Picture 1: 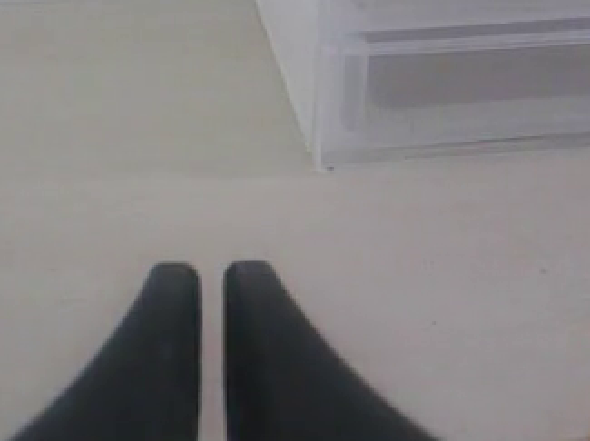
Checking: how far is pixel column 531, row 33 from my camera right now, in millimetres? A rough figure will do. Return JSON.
{"result_mm": 461}
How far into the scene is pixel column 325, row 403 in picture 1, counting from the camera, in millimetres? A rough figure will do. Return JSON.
{"result_mm": 80}
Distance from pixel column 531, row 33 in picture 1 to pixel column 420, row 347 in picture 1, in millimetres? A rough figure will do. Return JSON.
{"result_mm": 180}
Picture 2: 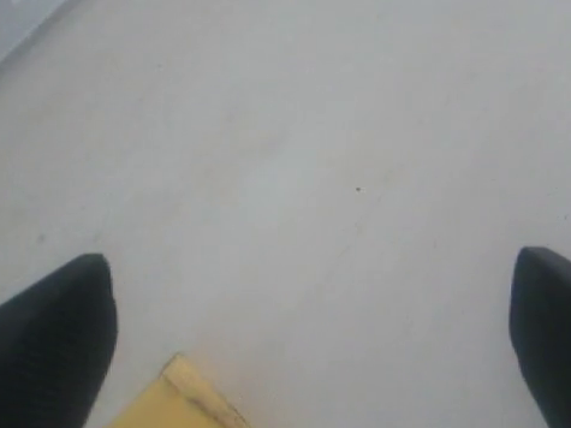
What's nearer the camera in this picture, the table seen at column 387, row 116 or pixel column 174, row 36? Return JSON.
{"result": "table seen at column 387, row 116"}
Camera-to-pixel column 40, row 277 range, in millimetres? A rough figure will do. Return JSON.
{"result_mm": 287}
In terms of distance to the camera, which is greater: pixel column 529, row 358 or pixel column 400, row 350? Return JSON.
{"result": "pixel column 400, row 350"}
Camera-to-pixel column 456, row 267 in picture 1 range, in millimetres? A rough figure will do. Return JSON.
{"result_mm": 424}
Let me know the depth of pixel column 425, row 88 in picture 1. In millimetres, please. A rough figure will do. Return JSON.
{"result_mm": 476}
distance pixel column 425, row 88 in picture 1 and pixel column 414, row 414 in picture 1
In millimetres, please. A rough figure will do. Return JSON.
{"result_mm": 188}
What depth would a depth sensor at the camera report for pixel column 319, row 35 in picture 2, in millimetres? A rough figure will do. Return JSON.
{"result_mm": 290}
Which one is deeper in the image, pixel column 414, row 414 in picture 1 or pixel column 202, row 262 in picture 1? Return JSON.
{"result": "pixel column 202, row 262 in picture 1"}
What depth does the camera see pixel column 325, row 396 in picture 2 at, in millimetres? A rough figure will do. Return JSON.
{"result_mm": 234}
